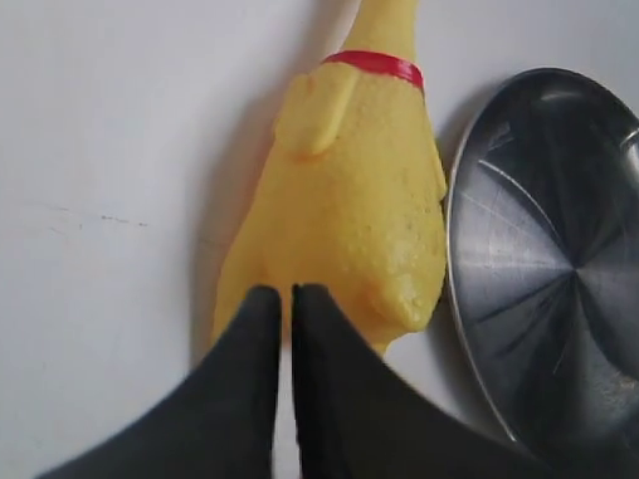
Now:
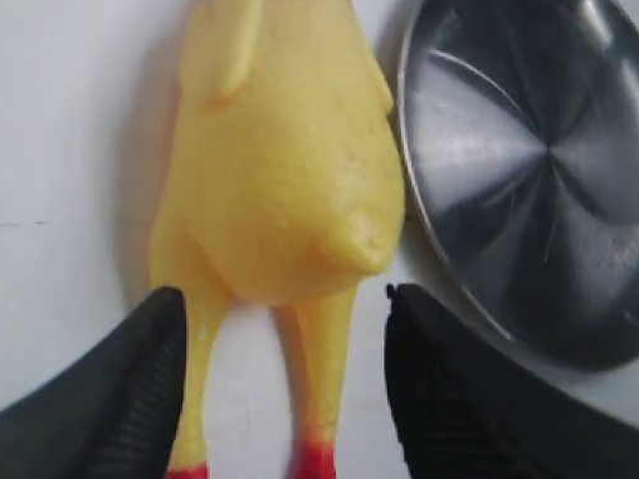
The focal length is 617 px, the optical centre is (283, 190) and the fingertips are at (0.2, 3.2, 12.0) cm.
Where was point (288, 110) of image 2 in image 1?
[363, 176]
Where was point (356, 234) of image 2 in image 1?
[403, 292]
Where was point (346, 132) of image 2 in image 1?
[407, 205]
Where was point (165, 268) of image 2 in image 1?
[233, 287]
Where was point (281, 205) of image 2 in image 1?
[345, 253]
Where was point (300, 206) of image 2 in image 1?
[360, 258]
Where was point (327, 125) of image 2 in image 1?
[393, 195]
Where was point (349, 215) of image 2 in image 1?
[399, 275]
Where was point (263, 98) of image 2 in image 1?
[343, 163]
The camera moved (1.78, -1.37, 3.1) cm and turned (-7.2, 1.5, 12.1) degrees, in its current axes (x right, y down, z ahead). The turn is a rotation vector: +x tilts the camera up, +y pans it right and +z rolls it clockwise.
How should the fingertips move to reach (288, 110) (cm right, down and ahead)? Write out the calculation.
Match in image 1: (363, 176)
Lens distortion: small
Without the rotation = (363, 176) rotated by (7.2, -1.5, -12.1) degrees = (335, 84)
Parallax in x = 335 − 288 = 47 px
Pixels from centre = 335 − 283 = 52 px
Depth = (focal length × move right − pixels from centre × move ahead) / parallax = (617 × 1.78 − 52 × 3.1) / 47 = (1098.26 − 161.2) / 47 = 937.06 / 47 = 19.9 cm
Right of the camera = (x − centre x) × depth / focal length = (288 − 283) × 19.9 / 617 = 0.2 cm
Down from the camera = (y − centre y) × depth / focal length = (110 − 190) × 19.9 / 617 = -2.6 cm
From the fingertips = (right, down, depth) − fingertips = (0.2, -2.6, 19.9) − (0.2, 3.2, 12.0) = (0.0, -5.8, 7.9) cm
Between the fingers? no
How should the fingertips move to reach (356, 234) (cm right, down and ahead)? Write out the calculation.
Match in image 1: (403, 292)
Lens distortion: small
Without the rotation = (403, 292) rotated by (7.2, -1.5, -12.1) degrees = (396, 189)
Parallax in y = 189 − 234 = -45 px
Pixels from centre = 189 − 190 = -1 px
Depth = (focal length × move down − pixels from centre × move ahead) / parallax = (617 × (-1.37) − (-1) × 3.1) / (-45) = (-845.29 − (-3.1)) / (-45) = -842.19 / (-45) = 18.7 cm
Right of the camera = (x − centre x) × depth / focal length = (356 − 283) × 18.7 / 617 = 2.2 cm
Down from the camera = (y − centre y) × depth / focal length = (234 − 190) × 18.7 / 617 = 1.3 cm
From the fingertips = (right, down, depth) − fingertips = (2.2, 1.3, 18.7) − (0.2, 3.2, 12.0) = (2.0, -1.9, 6.7) cm
Between the fingers? no
